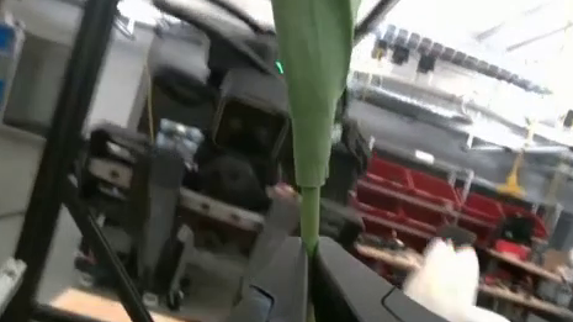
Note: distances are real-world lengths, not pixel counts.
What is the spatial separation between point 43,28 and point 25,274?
181.40 inches

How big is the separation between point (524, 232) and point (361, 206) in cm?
179.6

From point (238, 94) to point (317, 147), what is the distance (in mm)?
158

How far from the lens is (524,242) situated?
426.4 cm

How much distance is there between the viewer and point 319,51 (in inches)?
3.47

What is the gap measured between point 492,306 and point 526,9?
8.129 ft

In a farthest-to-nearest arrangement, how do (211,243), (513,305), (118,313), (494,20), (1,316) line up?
(494,20), (513,305), (118,313), (1,316), (211,243)

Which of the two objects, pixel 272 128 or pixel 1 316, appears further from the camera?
pixel 1 316

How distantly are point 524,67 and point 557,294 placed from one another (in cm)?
215.4

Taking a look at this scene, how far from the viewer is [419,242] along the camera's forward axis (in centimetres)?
396.6

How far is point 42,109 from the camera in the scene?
4333 millimetres

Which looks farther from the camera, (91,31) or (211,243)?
(91,31)

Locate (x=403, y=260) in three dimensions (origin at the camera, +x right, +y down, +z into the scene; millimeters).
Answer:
(880, 757, 3003)

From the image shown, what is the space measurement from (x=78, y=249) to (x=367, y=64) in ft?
11.512

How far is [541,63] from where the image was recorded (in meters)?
4.015

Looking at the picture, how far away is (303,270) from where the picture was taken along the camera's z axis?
0.268 ft

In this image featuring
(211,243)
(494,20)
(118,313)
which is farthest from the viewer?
(494,20)

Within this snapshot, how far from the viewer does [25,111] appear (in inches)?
168.23

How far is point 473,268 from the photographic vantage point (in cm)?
20.9

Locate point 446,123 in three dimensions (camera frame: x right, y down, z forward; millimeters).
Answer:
(1809, -412, 4615)

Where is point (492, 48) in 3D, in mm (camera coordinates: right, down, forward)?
(2019, -1098, 4053)

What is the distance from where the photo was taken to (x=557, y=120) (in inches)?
177.85

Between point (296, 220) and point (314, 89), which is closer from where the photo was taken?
point (314, 89)
